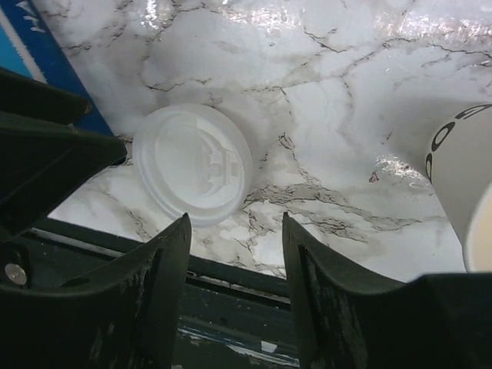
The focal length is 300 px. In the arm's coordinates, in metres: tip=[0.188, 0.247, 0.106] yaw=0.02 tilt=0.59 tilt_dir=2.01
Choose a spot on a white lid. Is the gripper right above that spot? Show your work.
White lid: pixel (192, 155)
Spot straight below the gripper: (272, 171)
Offset right in the image ≈ -0.066 m
Offset up in the image ≈ 0.009 m
Image right, in the arm's axes = (cos(yaw), sin(yaw)) = (cos(0.02), sin(0.02)) = (1.000, 0.020)
Image up, in the arm's axes = (-sin(yaw), cos(yaw)) = (-0.020, 1.000)
Move = offset right × image right + offset up × image up = -0.066 × (1.000, 0.020) + 0.009 × (-0.020, 1.000) = (-0.066, 0.008) m
Goal = tip + move = (0.188, 0.247) + (-0.066, 0.008) = (0.122, 0.255) m
Length of the move = √((-0.066)² + 0.008²) = 0.066 m
Lined up (within 0.02 m)? 0.066 ≥ 0.02, so no
